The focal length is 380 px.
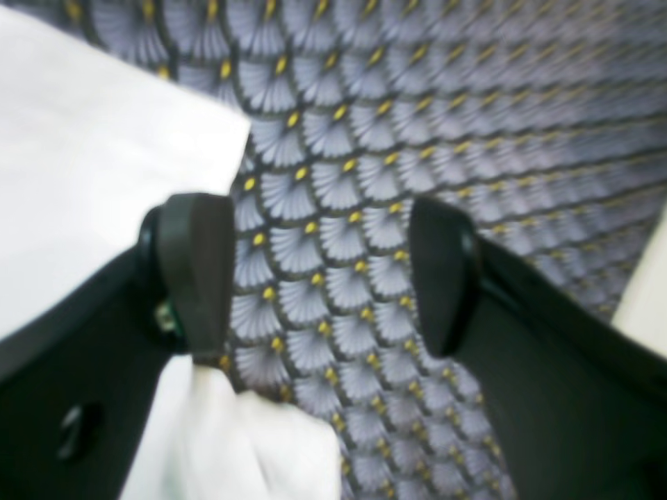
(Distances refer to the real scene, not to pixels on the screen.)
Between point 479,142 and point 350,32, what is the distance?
0.336 ft

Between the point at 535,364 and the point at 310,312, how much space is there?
0.142 m

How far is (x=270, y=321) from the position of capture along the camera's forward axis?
0.192 m

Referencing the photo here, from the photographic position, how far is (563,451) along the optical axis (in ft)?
0.210

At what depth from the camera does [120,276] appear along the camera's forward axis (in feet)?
0.250

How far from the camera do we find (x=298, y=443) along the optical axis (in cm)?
19.4

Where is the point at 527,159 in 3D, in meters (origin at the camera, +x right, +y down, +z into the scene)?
(0.129, -0.060, 0.256)

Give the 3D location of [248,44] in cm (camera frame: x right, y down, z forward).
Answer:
(-3.9, -9.4, 17.2)

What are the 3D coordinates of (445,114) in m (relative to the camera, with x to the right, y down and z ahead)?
(0.065, -0.079, 0.224)

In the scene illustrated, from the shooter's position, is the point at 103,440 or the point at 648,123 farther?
the point at 648,123

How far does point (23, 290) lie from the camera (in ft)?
0.476

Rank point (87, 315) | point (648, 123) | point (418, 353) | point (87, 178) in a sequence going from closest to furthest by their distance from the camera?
point (87, 315) → point (87, 178) → point (418, 353) → point (648, 123)

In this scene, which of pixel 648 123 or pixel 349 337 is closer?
pixel 349 337

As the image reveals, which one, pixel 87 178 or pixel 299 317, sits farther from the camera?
pixel 299 317

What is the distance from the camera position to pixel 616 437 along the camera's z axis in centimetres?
5.4

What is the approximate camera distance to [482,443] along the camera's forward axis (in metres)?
0.265

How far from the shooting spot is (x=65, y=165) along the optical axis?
0.487 feet

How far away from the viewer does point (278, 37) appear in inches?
7.00

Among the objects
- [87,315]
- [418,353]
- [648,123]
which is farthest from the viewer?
[648,123]

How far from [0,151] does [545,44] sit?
1.006 ft

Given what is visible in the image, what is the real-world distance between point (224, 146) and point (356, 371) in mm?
140

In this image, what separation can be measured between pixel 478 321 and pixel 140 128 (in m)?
0.150

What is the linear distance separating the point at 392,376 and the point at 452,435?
68 mm
